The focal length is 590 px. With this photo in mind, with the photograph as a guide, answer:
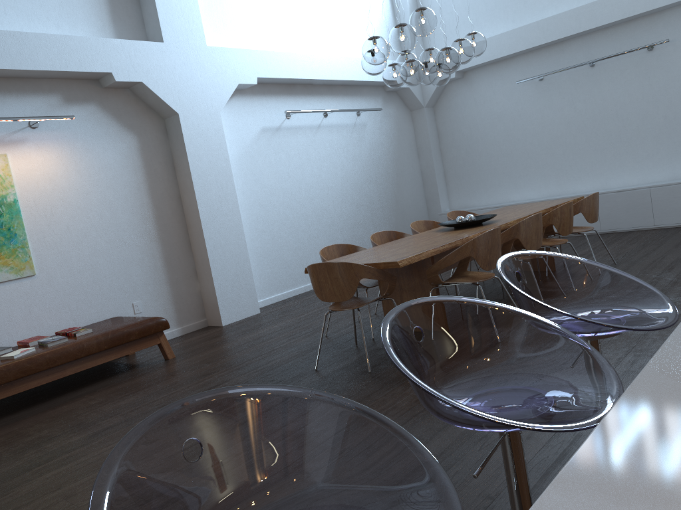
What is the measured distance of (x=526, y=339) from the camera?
1.49 metres

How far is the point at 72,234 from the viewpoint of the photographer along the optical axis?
20.1ft

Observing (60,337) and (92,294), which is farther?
(92,294)

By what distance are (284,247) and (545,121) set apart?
4.76 metres

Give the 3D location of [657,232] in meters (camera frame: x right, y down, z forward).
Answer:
(4.36, -0.32, 8.11)

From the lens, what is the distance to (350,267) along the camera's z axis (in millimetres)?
4279

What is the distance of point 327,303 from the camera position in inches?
286

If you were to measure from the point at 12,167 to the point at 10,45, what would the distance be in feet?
3.72

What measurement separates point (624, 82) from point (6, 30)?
7.98 meters

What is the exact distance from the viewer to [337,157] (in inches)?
364

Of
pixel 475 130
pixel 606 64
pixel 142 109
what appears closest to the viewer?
pixel 142 109

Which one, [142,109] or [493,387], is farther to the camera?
[142,109]

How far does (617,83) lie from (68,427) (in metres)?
8.46

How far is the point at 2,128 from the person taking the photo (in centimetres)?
568

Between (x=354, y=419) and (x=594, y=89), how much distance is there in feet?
30.3

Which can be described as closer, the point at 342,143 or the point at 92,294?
the point at 92,294

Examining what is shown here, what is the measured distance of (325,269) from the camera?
4352mm

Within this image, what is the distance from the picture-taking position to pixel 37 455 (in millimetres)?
3807

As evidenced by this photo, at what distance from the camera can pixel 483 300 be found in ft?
5.07

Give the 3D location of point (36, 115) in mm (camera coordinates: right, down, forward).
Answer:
(-3048, -1399, 5921)

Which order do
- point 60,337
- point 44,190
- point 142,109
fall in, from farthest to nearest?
point 142,109 > point 44,190 > point 60,337

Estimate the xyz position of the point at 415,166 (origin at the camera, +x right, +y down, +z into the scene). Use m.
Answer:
(1.37, -1.63, 10.81)

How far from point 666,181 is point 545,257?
768cm
